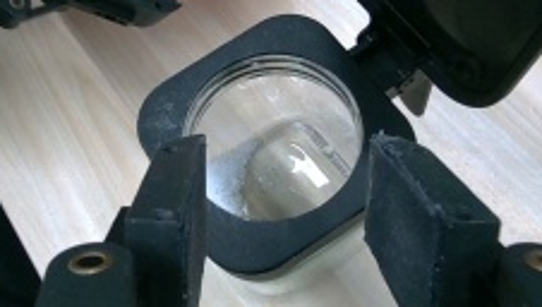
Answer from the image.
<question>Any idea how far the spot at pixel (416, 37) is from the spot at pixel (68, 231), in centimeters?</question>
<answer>18.2 cm</answer>
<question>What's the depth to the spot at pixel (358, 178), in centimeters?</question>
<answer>15.7 cm</answer>
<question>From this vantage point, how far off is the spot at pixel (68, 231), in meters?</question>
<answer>0.246 m</answer>
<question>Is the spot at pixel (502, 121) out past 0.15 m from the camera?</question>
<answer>yes</answer>
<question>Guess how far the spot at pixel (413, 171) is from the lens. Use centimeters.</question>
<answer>8.8 cm</answer>
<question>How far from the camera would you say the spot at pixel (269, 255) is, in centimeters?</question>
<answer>15.0 cm</answer>
